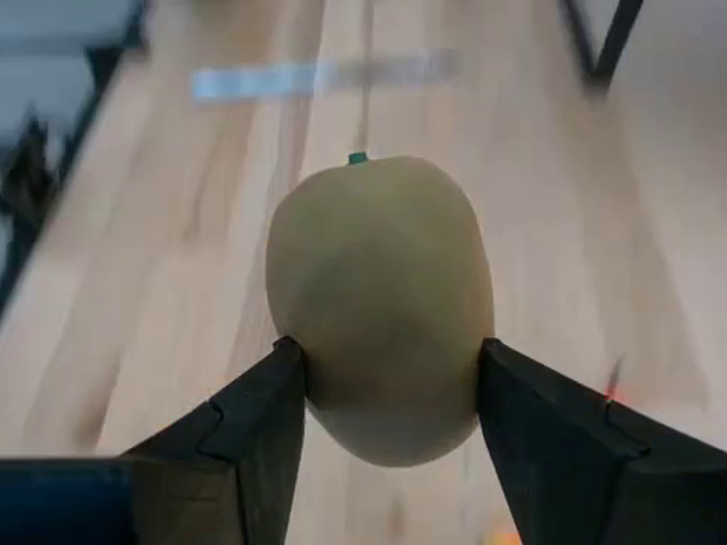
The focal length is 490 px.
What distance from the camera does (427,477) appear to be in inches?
9.71

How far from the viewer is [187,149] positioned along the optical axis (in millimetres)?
380

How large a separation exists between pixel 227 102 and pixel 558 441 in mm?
400

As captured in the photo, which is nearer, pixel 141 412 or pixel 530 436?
pixel 530 436

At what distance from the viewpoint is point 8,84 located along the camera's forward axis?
1824mm

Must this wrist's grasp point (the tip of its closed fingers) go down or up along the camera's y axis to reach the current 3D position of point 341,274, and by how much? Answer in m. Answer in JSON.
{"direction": "up", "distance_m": 0.019}

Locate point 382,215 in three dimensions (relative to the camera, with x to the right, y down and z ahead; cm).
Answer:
(0.3, -1.1, 9.4)

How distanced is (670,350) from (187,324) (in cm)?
28.0

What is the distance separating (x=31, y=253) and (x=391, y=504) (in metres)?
0.296

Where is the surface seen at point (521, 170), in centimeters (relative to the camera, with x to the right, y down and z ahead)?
(11.1, -7.2, 35.0)

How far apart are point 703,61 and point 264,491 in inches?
18.85

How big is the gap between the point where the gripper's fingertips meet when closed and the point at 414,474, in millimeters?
163

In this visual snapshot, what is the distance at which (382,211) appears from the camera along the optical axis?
9.4cm

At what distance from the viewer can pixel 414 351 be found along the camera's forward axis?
9.5 cm

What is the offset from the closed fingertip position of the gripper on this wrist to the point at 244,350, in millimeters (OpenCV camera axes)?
(-76, 27, 178)

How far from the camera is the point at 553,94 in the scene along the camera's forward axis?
1.276 feet

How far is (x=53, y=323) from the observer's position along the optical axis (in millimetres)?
303

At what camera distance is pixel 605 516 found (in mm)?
62

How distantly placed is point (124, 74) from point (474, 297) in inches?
17.80

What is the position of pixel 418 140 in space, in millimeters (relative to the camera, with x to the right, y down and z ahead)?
(41, -100, 371)

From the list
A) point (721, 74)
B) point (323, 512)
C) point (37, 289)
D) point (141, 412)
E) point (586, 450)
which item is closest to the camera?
point (586, 450)

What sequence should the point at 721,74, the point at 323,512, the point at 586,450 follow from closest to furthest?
the point at 586,450
the point at 323,512
the point at 721,74

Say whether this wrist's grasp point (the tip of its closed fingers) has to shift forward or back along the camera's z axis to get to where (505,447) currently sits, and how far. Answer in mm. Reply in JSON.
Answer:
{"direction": "back", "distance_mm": 20}

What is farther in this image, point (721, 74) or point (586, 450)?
point (721, 74)

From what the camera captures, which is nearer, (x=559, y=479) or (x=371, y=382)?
(x=559, y=479)

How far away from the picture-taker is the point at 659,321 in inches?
11.22
